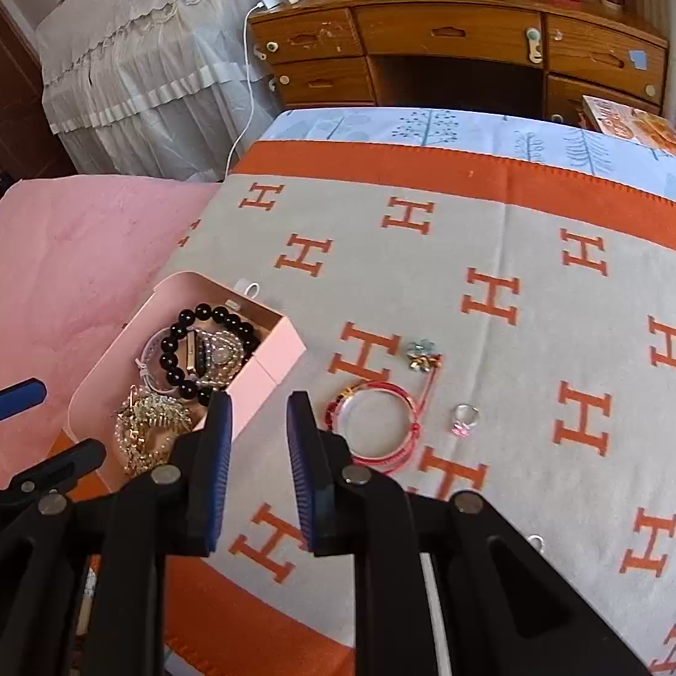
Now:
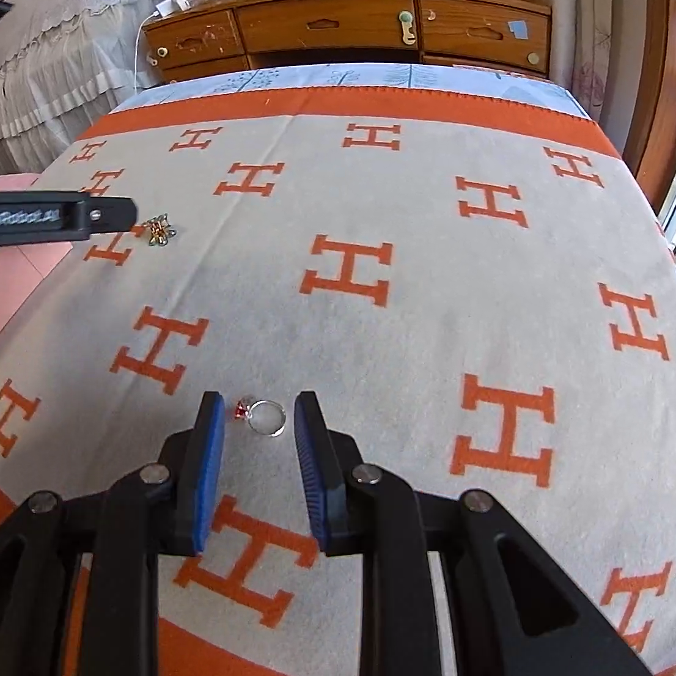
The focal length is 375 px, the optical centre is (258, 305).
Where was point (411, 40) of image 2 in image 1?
[537, 59]
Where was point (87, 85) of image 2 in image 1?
[188, 78]
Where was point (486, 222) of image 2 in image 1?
[665, 372]
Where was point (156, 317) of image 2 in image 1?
[439, 459]
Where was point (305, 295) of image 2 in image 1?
[557, 445]
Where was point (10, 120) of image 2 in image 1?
[99, 109]
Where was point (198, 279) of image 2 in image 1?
[471, 421]
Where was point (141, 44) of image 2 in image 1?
[247, 37]
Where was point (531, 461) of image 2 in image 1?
[656, 562]
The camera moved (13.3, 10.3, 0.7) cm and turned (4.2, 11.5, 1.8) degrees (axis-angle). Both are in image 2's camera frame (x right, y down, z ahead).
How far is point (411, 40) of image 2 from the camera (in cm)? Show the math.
Match in image 1: (537, 59)
Lens distortion: too large to triangulate
Depth by eye ≈ 69.3 cm
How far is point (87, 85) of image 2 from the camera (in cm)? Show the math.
Match in image 1: (188, 78)
Lens distortion: too large to triangulate
Depth by eye ≈ 107.5 cm
